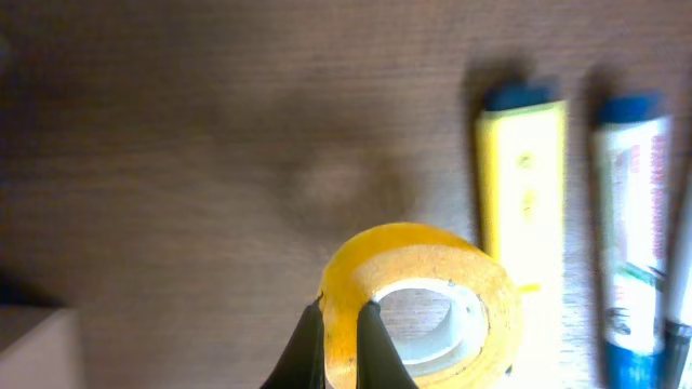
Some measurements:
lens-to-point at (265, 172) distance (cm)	14
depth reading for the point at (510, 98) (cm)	12
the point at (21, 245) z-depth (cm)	14
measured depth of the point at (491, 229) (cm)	13
